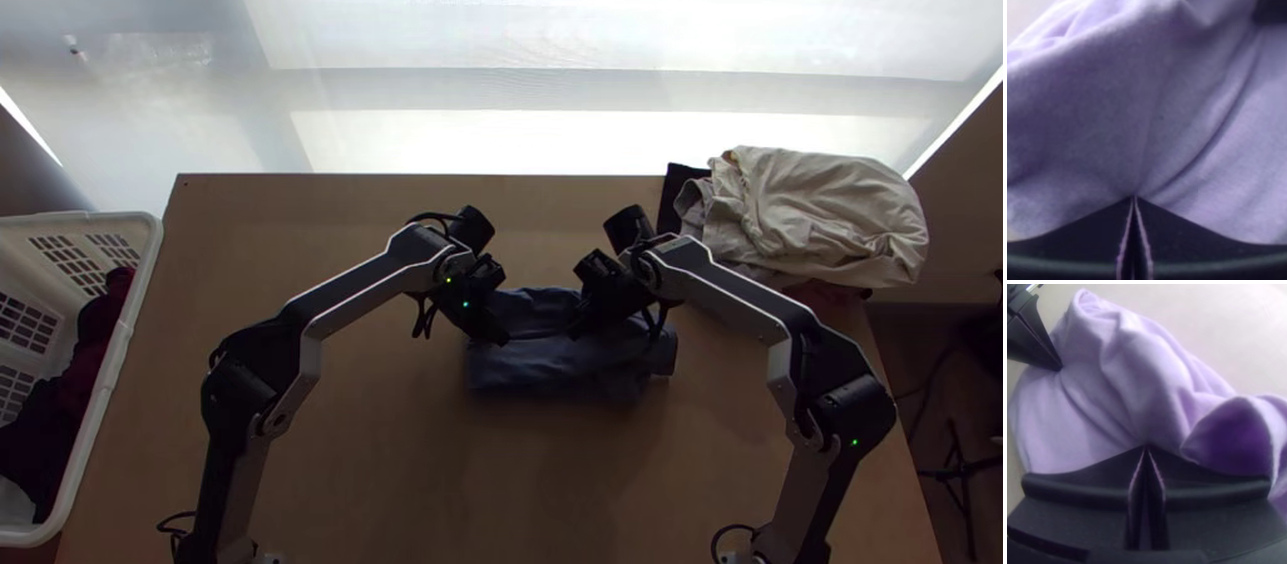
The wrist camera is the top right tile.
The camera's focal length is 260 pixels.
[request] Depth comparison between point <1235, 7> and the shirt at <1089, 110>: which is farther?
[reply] Point <1235, 7>.
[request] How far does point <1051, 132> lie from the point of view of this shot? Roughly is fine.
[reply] 9 centimetres.
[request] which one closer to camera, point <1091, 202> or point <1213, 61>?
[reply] Point <1091, 202>.
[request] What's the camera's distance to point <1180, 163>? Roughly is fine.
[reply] 12 centimetres.
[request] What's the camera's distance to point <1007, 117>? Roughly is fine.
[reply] 8 centimetres.
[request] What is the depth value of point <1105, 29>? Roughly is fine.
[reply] 9 centimetres.
